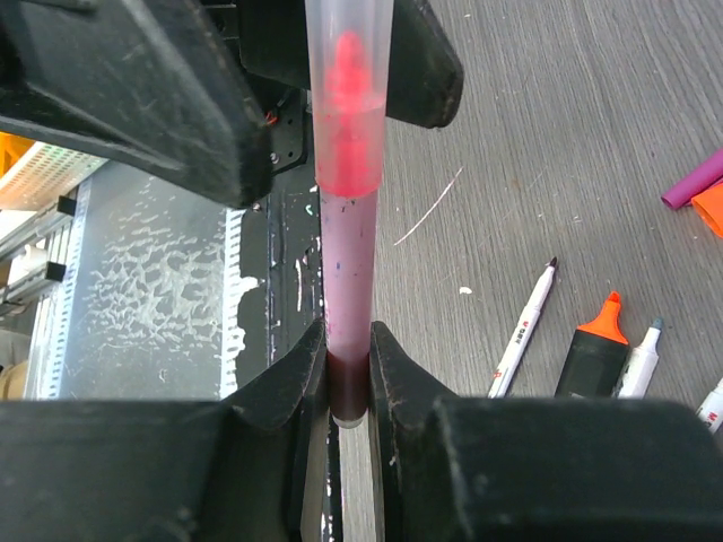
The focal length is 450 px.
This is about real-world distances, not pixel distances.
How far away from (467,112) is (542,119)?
0.061 meters

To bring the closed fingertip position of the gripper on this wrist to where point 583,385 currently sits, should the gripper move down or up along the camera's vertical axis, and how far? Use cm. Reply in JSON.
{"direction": "down", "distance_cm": 4.3}

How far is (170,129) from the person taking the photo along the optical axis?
0.222 ft

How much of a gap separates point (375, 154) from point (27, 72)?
0.235 ft

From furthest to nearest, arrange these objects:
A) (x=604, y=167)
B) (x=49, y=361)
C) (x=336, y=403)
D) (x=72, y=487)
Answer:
(x=49, y=361), (x=604, y=167), (x=336, y=403), (x=72, y=487)

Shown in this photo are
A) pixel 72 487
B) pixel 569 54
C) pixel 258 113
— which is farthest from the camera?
pixel 569 54

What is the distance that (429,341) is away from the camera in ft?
1.047

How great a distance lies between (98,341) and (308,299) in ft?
1.175

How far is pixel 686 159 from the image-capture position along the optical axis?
256mm

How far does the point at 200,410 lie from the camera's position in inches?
1.39

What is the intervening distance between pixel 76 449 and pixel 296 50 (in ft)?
0.371

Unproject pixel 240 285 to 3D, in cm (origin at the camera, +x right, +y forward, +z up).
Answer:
(-11.6, 44.7, -0.9)

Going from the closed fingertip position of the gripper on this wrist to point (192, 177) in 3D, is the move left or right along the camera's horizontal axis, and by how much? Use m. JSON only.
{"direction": "left", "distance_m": 0.024}

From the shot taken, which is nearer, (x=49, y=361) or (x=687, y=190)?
(x=687, y=190)

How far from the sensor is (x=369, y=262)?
9.3 centimetres

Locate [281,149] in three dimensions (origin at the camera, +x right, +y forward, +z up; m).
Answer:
(-0.075, 0.455, 0.130)

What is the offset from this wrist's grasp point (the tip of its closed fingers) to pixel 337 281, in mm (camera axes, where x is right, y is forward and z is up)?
(-2, -55, 17)

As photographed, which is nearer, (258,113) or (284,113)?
(258,113)

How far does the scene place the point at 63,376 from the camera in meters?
0.612

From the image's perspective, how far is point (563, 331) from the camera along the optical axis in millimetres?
271

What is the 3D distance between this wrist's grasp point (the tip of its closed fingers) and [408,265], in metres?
0.202

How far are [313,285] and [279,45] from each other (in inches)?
11.18

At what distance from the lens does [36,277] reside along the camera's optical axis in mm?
697

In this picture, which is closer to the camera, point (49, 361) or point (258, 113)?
point (258, 113)

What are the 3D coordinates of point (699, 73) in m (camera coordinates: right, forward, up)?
(0.206, 0.263, 0.121)

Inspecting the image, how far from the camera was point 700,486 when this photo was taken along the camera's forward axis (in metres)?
0.030
